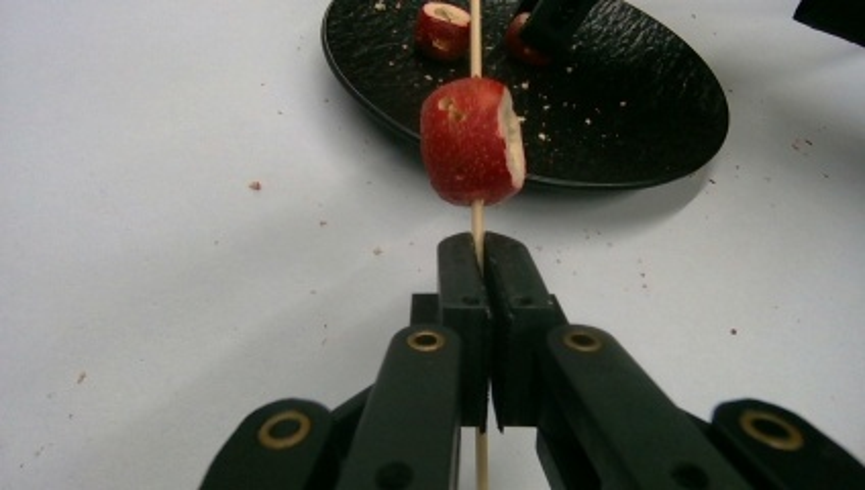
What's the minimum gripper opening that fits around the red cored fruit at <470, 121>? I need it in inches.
0.8 in wide.
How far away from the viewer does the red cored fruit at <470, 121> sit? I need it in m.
Around 0.084 m.
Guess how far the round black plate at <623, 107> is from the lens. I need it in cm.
That's 22.7 cm.
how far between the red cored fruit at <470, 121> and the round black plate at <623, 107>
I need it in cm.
About 17.6 cm, straight-line.
